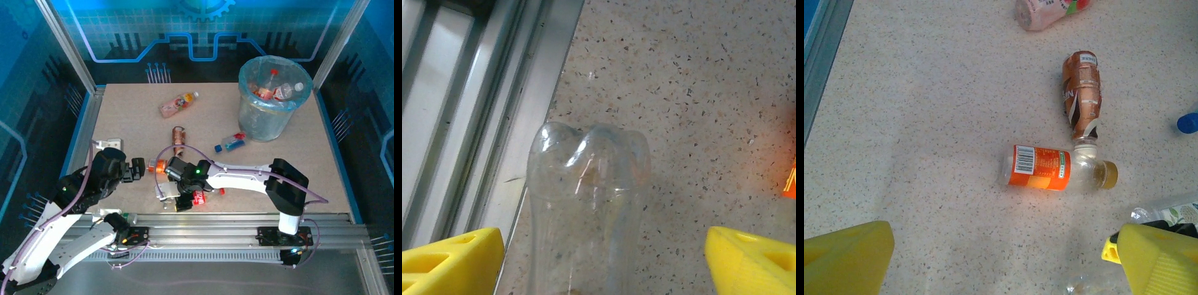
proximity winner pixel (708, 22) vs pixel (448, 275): pixel (448, 275)
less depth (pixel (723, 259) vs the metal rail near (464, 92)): pixel (723, 259)
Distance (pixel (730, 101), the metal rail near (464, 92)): 0.180 m
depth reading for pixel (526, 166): 0.155 m
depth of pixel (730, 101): 0.171 m
